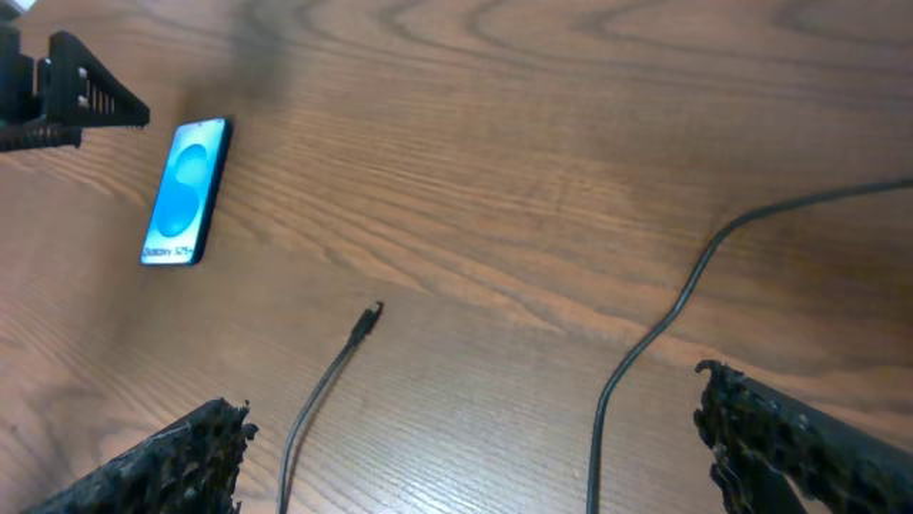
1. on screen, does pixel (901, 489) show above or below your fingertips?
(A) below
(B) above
(A) below
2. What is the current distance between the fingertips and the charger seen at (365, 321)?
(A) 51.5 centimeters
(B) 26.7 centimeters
(B) 26.7 centimeters
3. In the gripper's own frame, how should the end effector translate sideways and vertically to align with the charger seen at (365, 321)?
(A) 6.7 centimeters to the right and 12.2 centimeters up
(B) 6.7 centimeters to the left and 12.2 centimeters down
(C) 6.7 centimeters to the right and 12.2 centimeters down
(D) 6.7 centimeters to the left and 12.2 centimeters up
(B) 6.7 centimeters to the left and 12.2 centimeters down
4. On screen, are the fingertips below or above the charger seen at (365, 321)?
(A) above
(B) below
(B) below
